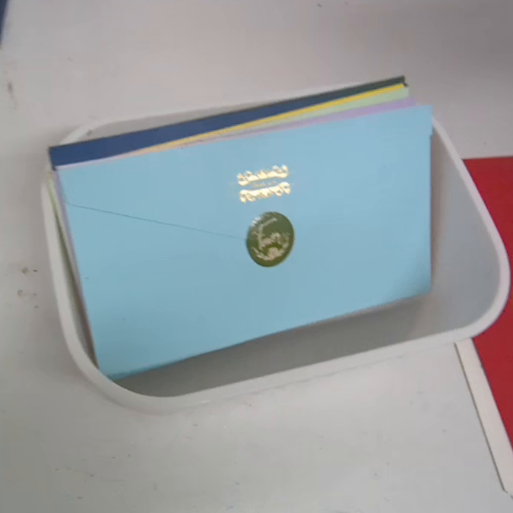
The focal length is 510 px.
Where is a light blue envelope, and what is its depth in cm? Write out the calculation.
Position in the image: (235, 240)
Edges: (241, 136), (277, 331)
Size in pixels = sqrt((277 - 241)^2 + (331 - 136)^2) = 198 px
Physical size ≈ 10.5 cm
Distance from the camera = focal length * physical size / size in pixels = 510 * 10.5 / 198 = 27.0 cm
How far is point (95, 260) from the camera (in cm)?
26.3
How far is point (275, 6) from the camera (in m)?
0.432
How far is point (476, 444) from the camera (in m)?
0.308
